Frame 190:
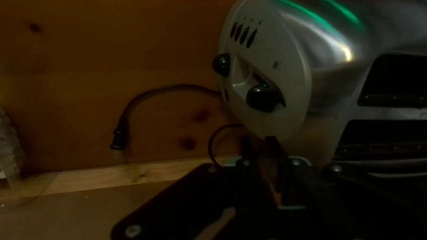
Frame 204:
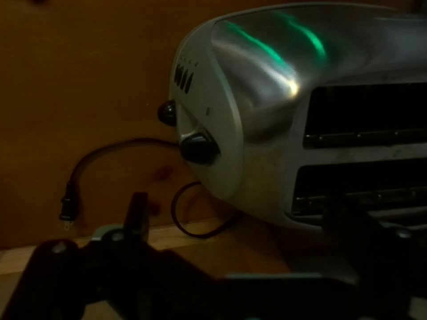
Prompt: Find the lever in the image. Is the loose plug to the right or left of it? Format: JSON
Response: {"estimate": "left"}

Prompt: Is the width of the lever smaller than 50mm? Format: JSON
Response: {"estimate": true}

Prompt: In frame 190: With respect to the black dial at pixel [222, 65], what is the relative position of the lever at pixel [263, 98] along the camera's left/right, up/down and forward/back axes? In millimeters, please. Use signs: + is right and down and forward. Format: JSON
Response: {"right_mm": 28, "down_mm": 40, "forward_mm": -69}

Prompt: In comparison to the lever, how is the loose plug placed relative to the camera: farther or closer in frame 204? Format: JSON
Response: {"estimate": "farther"}

